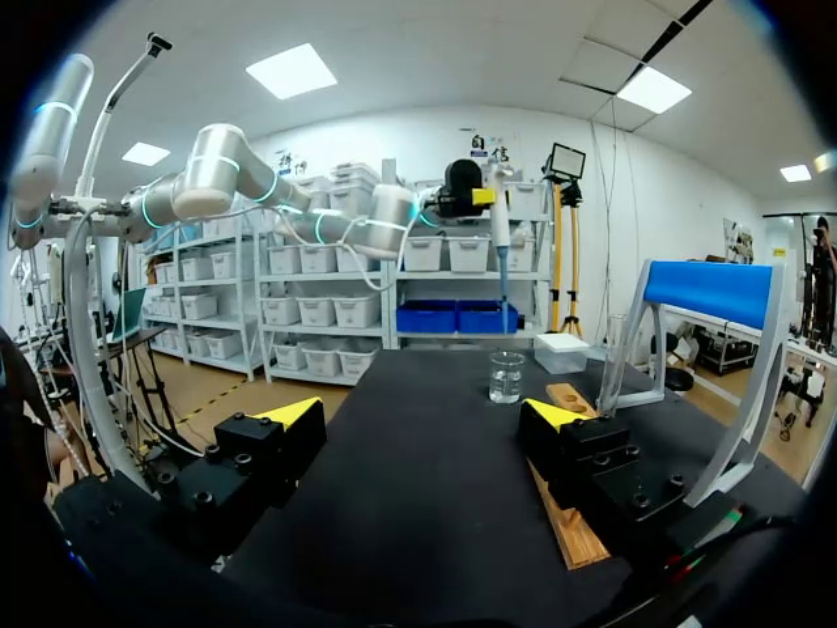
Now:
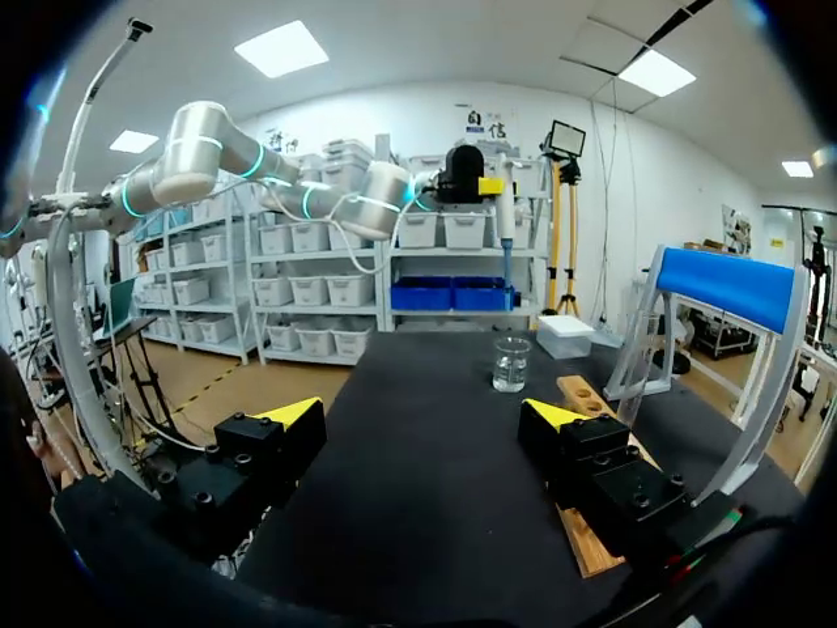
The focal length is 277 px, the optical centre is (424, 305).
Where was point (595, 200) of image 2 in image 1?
[597, 222]
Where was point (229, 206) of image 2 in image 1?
[239, 225]
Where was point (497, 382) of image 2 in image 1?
[493, 394]
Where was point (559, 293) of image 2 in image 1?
[562, 315]
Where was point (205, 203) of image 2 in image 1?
[216, 221]
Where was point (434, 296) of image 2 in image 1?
[439, 319]
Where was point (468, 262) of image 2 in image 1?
[472, 285]
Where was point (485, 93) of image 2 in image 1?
[489, 117]
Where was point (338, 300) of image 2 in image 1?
[344, 321]
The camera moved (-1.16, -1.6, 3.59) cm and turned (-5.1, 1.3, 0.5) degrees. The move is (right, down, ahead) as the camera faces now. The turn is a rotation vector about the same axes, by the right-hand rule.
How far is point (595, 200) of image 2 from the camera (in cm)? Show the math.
Same point in image 1: (597, 222)
Lens distortion: too large to triangulate
Depth ~ 212.4 cm
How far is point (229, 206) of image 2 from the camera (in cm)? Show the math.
Same point in image 1: (239, 225)
Lens distortion: too large to triangulate
Depth ~ 184.7 cm
